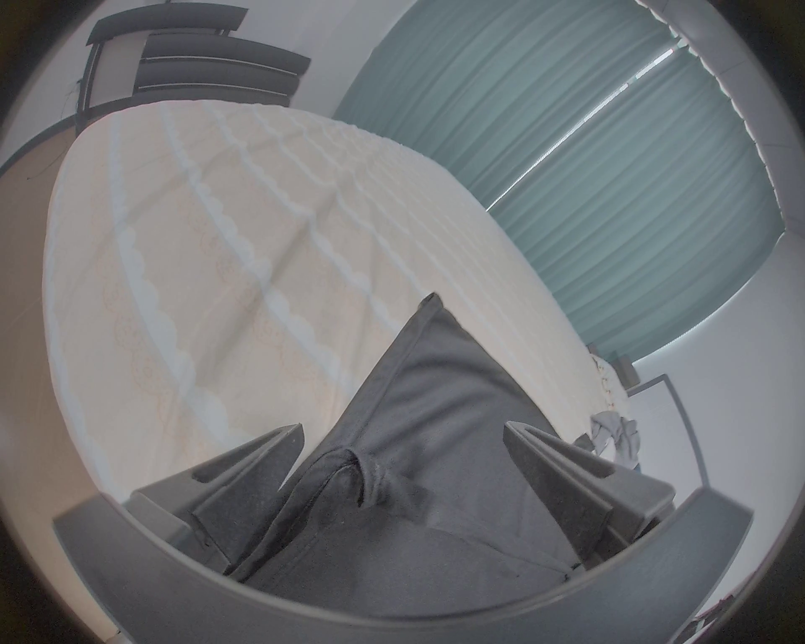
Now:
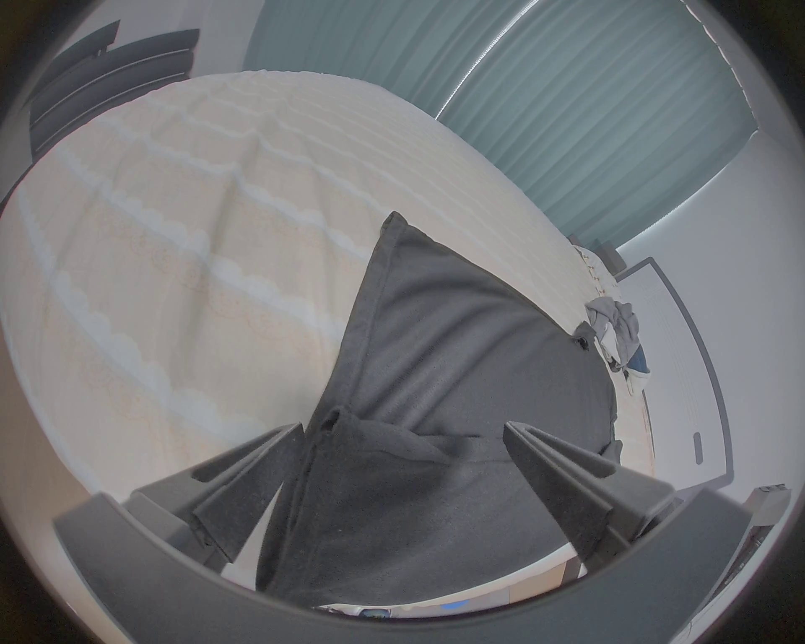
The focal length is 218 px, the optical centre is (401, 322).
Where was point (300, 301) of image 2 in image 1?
[330, 352]
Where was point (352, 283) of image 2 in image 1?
[378, 350]
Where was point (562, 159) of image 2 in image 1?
[595, 268]
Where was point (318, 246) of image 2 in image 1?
[359, 309]
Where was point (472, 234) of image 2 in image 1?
[495, 330]
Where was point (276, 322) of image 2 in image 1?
[304, 363]
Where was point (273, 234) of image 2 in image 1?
[325, 285]
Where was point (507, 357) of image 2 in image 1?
[499, 454]
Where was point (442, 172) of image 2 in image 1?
[482, 265]
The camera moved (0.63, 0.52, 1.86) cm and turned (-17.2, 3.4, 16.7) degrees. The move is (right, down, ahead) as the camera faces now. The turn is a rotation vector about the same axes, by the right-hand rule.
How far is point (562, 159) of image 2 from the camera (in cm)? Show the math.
Match in image 1: (595, 268)
Lens distortion: too large to triangulate
Depth by eye ~ 98.8 cm
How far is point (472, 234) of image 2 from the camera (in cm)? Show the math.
Match in image 1: (495, 330)
Lens distortion: small
With the camera's turn undone = (495, 330) rotated by (17.2, -3.4, -16.7) degrees = (473, 238)
Parallax in y = 238 - 234 = 4 px, too small to triangulate
Depth by eye ~ 30.8 cm
